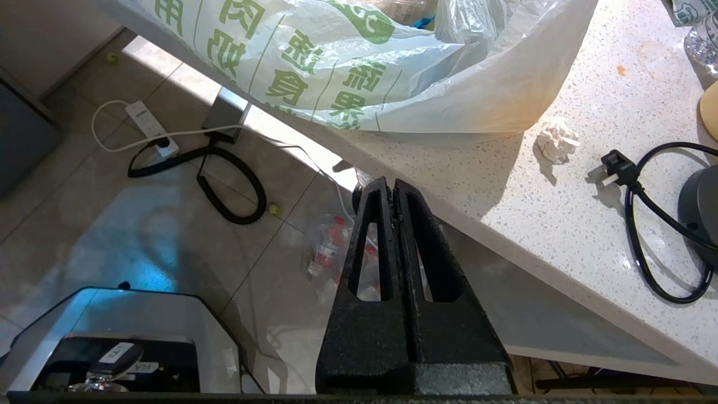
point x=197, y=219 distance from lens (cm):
108.3
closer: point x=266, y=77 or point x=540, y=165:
point x=266, y=77
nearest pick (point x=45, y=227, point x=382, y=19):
point x=382, y=19
